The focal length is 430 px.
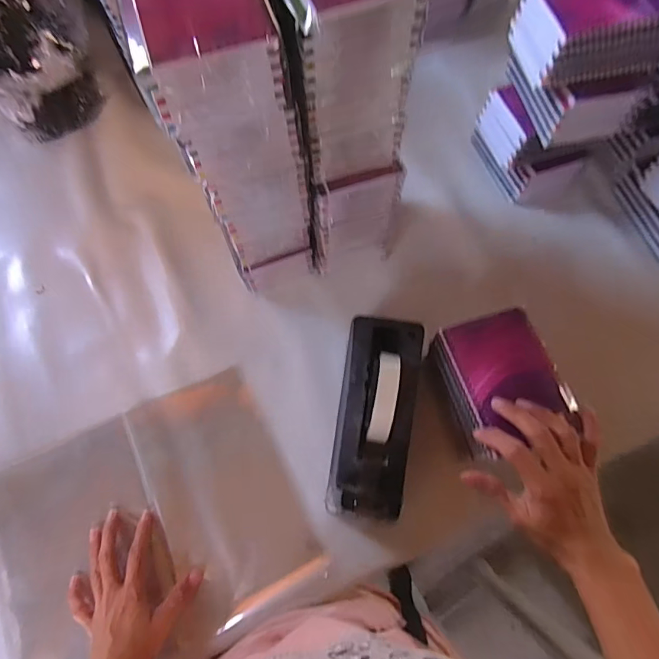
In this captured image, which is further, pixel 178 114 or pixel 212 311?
pixel 212 311

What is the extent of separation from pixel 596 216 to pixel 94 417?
73.1cm

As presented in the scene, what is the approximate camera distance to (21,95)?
0.595m

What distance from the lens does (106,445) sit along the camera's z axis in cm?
48.8

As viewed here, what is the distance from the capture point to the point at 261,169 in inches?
14.59

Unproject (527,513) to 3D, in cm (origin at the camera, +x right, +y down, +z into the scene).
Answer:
(16.3, 15.5, 37.9)

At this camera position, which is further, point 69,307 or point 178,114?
point 69,307

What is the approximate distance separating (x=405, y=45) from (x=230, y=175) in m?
0.164

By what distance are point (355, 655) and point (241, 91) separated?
0.373 meters

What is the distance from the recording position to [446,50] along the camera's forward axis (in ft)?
2.500

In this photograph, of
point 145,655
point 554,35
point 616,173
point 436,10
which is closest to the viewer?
point 145,655

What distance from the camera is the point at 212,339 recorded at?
54.7cm

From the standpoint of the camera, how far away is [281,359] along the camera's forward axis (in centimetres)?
54.1

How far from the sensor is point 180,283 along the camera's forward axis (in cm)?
56.6

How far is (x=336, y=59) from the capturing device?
0.313 m

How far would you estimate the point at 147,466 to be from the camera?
485 millimetres

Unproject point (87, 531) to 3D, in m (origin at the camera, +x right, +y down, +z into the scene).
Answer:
(-0.273, 0.226, 0.455)

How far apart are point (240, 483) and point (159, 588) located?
134 millimetres

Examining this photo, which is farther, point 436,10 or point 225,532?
point 436,10

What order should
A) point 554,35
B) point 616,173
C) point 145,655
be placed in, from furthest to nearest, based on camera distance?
1. point 616,173
2. point 554,35
3. point 145,655

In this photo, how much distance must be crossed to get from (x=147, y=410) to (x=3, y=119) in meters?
0.487

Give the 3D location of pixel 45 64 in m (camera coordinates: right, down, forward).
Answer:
(-0.405, -0.375, 0.581)

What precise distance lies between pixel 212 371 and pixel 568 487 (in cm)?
38.7
